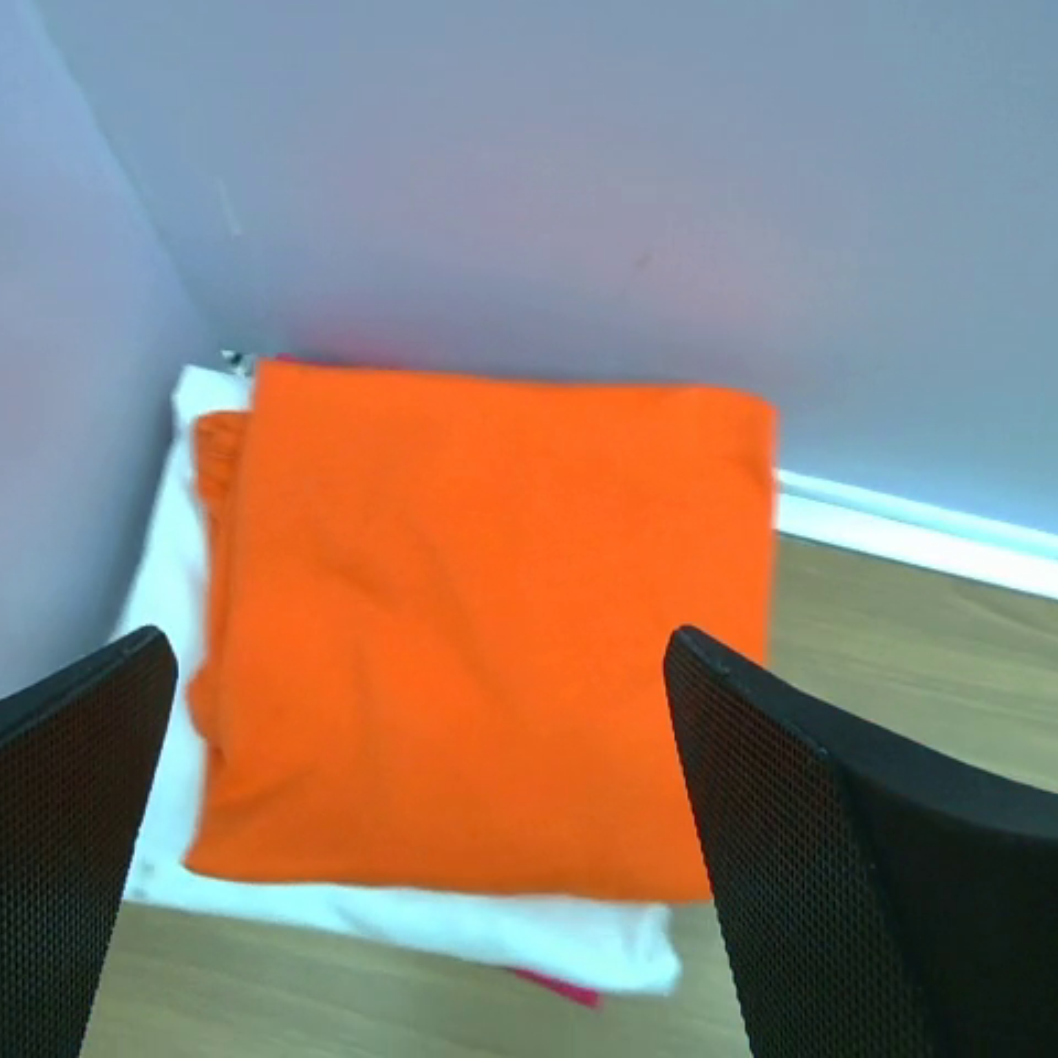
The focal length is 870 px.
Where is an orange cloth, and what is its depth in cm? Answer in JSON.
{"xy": [461, 563], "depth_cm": 35.6}
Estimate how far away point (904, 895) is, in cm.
7.1
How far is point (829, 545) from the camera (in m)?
0.42
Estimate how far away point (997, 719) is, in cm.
38.8
